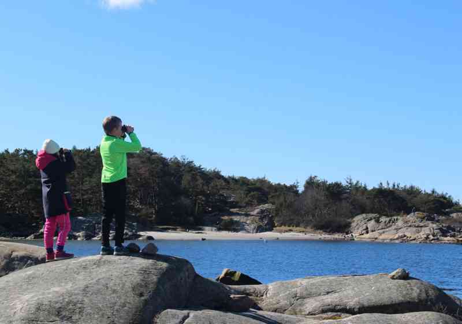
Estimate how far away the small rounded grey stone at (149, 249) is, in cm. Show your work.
Opposite edges: (141, 249), (158, 249)
True size: about 32.5 cm
Apparent size = 158 - 141 = 17 px
Focal length: about 580 px
Distance from the camera = focal length * true size / apparent size = 580 * 32.5 / 17 = 1108.8 cm
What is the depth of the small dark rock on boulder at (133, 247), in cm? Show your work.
Opposite edges: (125, 247), (140, 248)
True size: about 27.5 cm
Apparent size = sqrt((140 - 125)^2 + (248 - 247)^2) = 15 px
Distance from the camera = focal length * true size / apparent size = 580 * 27.5 / 15 = 1063.3 cm
